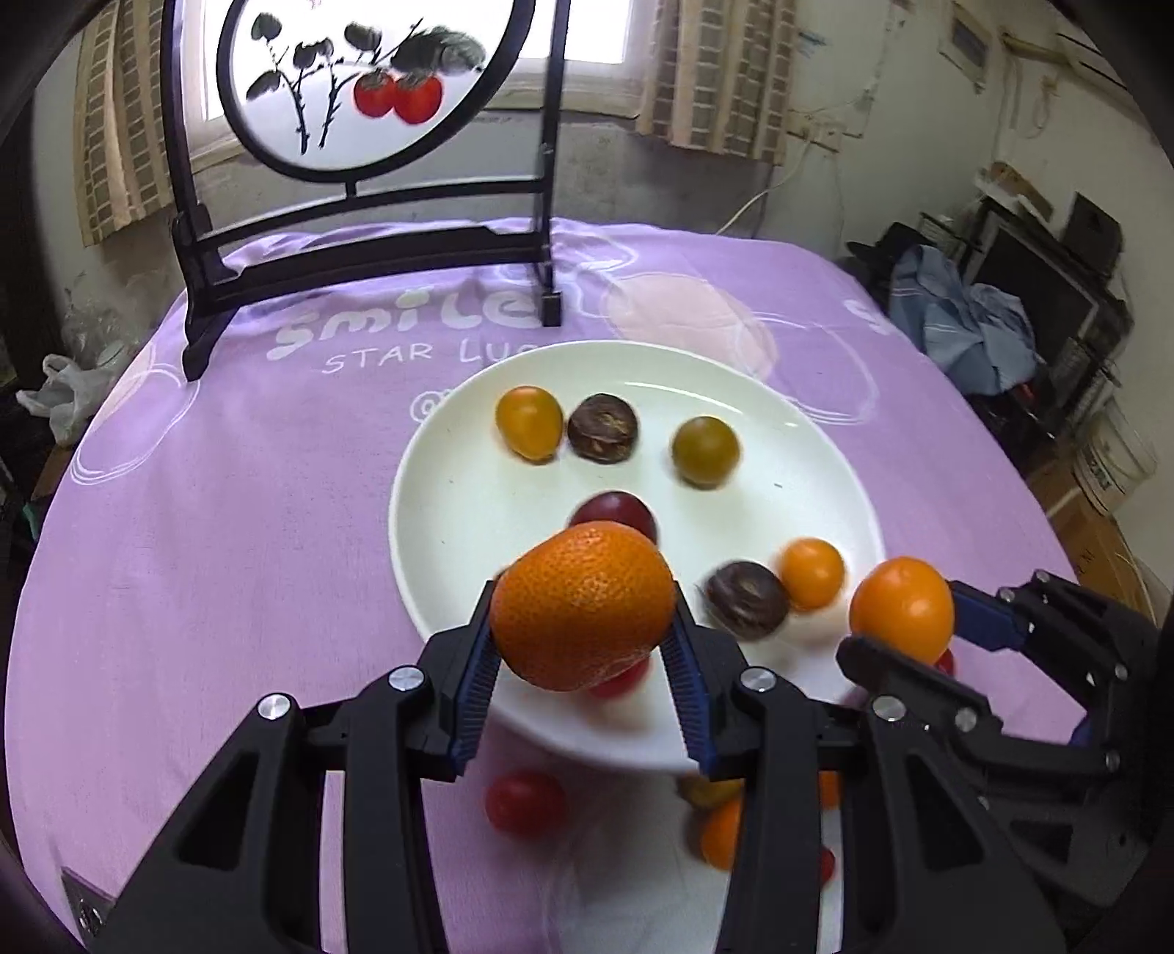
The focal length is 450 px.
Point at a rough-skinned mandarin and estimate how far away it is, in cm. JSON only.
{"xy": [580, 588], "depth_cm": 9.0}
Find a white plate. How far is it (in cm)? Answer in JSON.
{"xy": [456, 514], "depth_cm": 22.6}
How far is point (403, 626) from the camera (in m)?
0.194
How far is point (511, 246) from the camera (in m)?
0.372
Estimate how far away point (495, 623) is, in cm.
9.5
